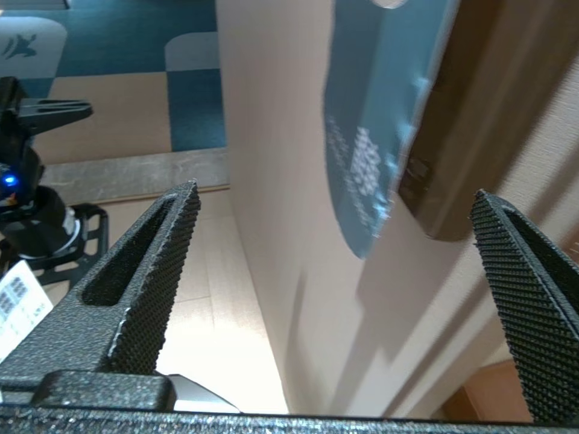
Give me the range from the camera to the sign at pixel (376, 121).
14.7 centimetres

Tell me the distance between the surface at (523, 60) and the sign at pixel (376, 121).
5.5 centimetres

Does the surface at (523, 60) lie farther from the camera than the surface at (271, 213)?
no

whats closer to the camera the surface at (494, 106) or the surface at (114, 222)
the surface at (494, 106)

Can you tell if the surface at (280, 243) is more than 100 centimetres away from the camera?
no

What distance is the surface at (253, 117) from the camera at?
73.2 centimetres

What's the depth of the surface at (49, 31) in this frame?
223.5 centimetres

